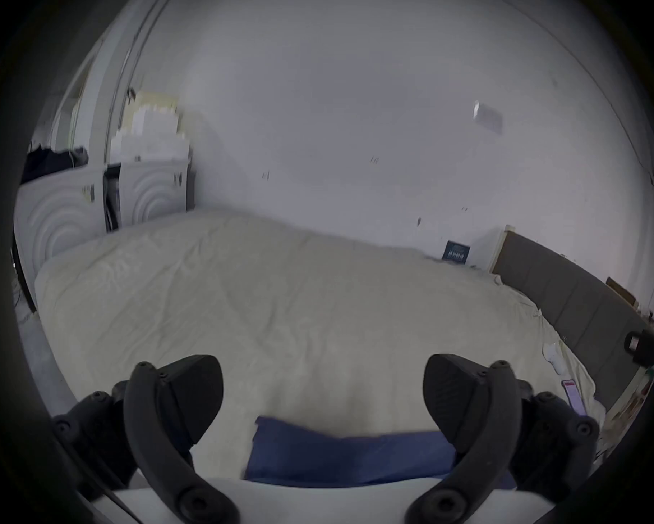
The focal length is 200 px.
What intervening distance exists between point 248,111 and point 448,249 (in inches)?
61.49

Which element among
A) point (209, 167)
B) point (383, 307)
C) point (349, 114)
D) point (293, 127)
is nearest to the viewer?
point (383, 307)

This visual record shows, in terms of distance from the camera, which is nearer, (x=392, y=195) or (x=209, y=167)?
(x=392, y=195)

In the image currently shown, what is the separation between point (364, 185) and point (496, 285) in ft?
2.962

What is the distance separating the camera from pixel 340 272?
2.282 ft

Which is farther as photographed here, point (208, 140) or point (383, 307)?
point (208, 140)

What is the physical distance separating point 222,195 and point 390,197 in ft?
3.650

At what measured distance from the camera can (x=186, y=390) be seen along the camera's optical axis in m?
0.057

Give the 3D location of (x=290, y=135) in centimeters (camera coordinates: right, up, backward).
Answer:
(-21.4, 75.4, -105.6)

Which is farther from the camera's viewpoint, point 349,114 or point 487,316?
point 349,114

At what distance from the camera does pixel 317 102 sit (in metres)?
0.954

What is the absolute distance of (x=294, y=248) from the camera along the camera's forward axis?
817mm

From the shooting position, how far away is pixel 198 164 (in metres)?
1.213

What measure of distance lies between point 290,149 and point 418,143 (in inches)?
29.57

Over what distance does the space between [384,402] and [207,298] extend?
0.438m

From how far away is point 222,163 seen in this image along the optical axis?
1184 millimetres

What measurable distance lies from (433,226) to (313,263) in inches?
32.16

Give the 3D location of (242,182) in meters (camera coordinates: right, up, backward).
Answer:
(-0.564, 0.527, -1.212)

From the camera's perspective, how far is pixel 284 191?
3.899 ft

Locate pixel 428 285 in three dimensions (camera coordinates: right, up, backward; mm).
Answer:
(386, -89, -715)

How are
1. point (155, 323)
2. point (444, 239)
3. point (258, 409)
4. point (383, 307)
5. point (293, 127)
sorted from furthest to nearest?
1. point (444, 239)
2. point (293, 127)
3. point (383, 307)
4. point (155, 323)
5. point (258, 409)

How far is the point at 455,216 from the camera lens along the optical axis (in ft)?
3.464

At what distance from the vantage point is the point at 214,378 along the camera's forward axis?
0.079 metres
